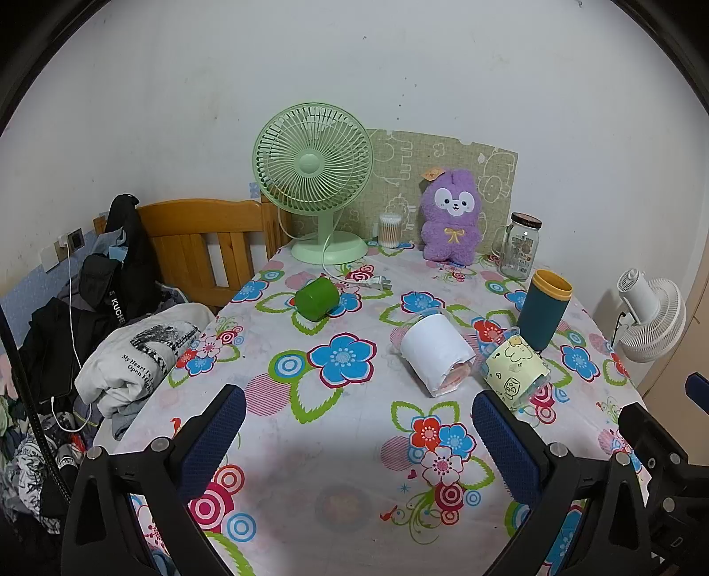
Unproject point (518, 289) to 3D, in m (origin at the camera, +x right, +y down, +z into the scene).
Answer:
(0.337, -0.040, 0.497)

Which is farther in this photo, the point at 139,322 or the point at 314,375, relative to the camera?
the point at 139,322

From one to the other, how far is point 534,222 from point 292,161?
0.483m

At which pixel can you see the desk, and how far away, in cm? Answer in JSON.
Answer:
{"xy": [355, 510], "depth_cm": 18.1}

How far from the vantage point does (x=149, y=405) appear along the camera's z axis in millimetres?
242

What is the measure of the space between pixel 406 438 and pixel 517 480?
19.2 cm

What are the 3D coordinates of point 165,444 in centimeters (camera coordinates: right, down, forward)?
(-5.9, 4.1, 6.0)

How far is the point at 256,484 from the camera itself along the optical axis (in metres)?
0.193

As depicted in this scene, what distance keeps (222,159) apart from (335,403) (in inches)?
27.89

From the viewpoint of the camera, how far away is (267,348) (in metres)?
0.344

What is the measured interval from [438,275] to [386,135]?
1.147 ft

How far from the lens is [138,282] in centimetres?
66.7

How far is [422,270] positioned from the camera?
54.7 centimetres

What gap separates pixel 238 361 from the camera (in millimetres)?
321

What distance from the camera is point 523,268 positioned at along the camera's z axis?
1.669ft

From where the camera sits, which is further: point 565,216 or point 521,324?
point 565,216

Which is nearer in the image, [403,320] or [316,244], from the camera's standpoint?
[403,320]

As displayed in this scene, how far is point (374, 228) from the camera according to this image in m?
0.650
